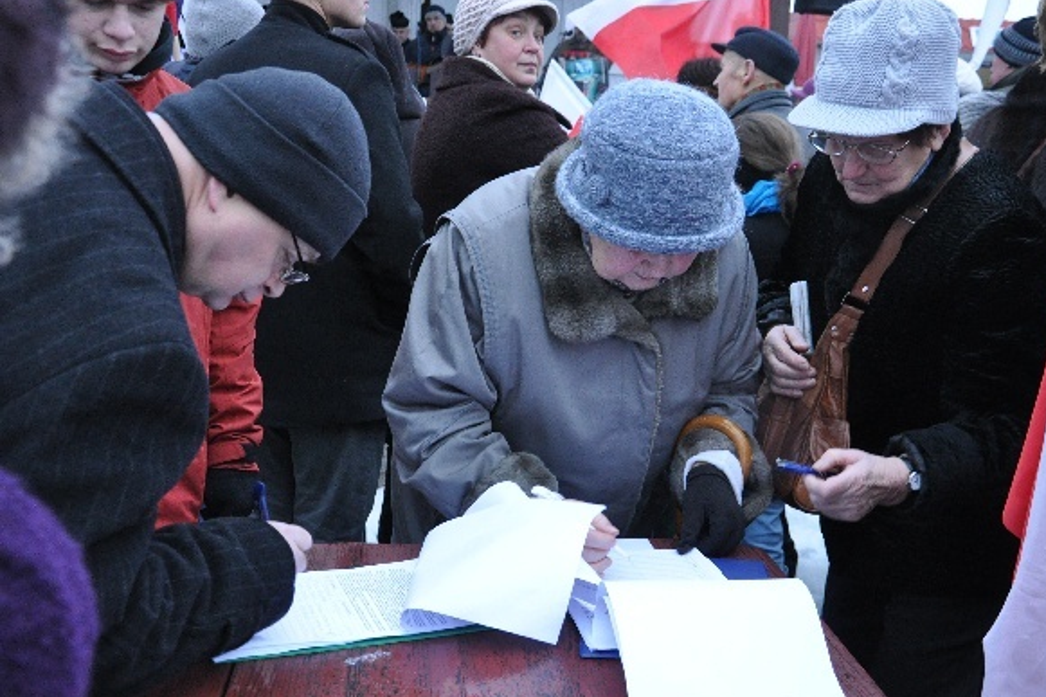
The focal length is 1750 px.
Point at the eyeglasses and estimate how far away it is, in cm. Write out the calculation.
Position in the image: (859, 148)
Endpoints: (809, 141), (901, 152)
Apparent size = √((901 - 809)² + (152 - 141)²) = 93 px
Actual size ≈ 13.0 cm
Depth = focal length × actual size / apparent size = 1750 × 13.0 / 93 = 244.6 cm
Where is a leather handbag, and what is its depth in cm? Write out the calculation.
Position in the image: (832, 370)
Endpoints: (775, 488), (958, 164)
Apparent size = √((958 - 775)² + (488 - 164)²) = 372 px
Actual size ≈ 54.0 cm
Depth = focal length × actual size / apparent size = 1750 × 54.0 / 372 = 254.0 cm
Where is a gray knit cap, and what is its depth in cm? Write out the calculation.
Position in the image: (281, 148)
Endpoints: (195, 87), (364, 208)
Apparent size = √((364 - 195)² + (208 - 87)²) = 208 px
Actual size ≈ 23.0 cm
Depth = focal length × actual size / apparent size = 1750 × 23.0 / 208 = 193.5 cm
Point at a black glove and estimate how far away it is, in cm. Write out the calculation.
Position in the image: (710, 514)
Endpoints: (704, 463), (715, 555)
Apparent size = √((715 - 704)² + (555 - 463)²) = 93 px
Actual size ≈ 12.3 cm
Depth = focal length × actual size / apparent size = 1750 × 12.3 / 93 = 231.5 cm
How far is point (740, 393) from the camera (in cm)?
256.1
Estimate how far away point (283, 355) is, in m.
3.153
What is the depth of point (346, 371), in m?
3.140
